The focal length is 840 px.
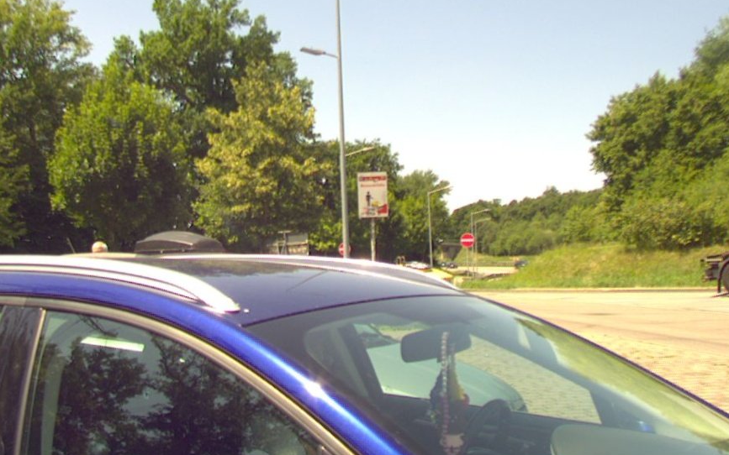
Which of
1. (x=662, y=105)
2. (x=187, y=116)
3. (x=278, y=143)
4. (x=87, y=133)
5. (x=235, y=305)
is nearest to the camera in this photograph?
(x=235, y=305)

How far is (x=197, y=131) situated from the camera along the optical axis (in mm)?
67177

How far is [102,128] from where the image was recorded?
3361 centimetres

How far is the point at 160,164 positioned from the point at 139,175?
1.49 meters

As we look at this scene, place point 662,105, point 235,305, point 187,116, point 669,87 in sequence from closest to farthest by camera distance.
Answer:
point 235,305 → point 662,105 → point 669,87 → point 187,116

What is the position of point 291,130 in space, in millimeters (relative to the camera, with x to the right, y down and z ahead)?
(-2292, -2854, 25506)

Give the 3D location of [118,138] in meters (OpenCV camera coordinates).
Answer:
(-10.21, -3.60, 33.60)

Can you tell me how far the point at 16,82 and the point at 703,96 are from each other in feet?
129

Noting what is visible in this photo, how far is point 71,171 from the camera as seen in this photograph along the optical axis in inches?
1303

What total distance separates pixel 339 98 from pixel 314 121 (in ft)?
11.7

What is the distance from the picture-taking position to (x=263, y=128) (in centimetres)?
2403

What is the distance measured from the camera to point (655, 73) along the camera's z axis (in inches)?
2045

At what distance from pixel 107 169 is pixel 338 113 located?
1116 centimetres

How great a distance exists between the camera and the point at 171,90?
234ft

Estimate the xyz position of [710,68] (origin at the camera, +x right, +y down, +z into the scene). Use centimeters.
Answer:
(1966, -896, 5371)

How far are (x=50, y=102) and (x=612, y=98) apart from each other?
34.7m

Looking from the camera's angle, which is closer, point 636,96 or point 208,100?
point 636,96

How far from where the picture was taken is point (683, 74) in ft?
175

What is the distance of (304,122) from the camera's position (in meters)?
24.7

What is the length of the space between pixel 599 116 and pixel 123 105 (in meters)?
29.4

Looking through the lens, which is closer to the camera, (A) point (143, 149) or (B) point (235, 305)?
(B) point (235, 305)

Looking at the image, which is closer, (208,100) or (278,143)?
(278,143)

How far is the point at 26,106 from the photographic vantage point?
42630mm
